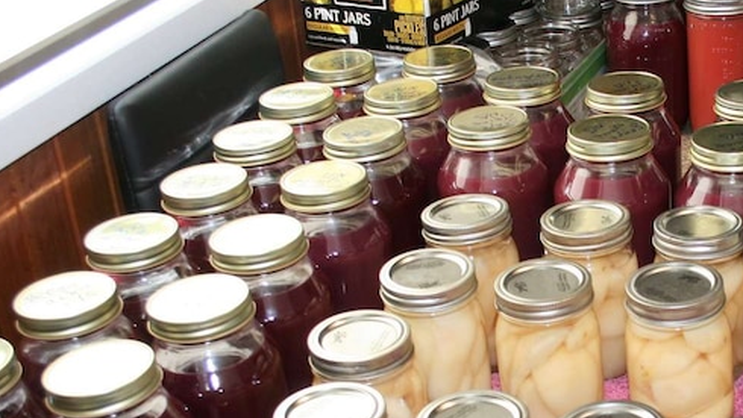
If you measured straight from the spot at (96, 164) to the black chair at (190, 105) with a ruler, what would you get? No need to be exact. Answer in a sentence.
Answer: Taking depth into account, the spot at (96, 164) and the black chair at (190, 105) are 0.1 metres apart.
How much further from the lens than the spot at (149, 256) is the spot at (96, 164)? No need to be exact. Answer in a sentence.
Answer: The depth offset of the spot at (96, 164) relative to the spot at (149, 256) is 0.3 metres.
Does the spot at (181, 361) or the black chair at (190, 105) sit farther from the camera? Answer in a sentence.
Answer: Comparing the black chair at (190, 105) and the spot at (181, 361), the more distant object is the black chair at (190, 105).
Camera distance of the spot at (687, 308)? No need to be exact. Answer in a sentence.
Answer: The z-distance from the camera to the spot at (687, 308) is 1.2 metres.
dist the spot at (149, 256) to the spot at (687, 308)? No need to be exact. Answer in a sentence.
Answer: Measured in 3D, the distance from the spot at (149, 256) to the spot at (687, 308) is 0.4 metres.
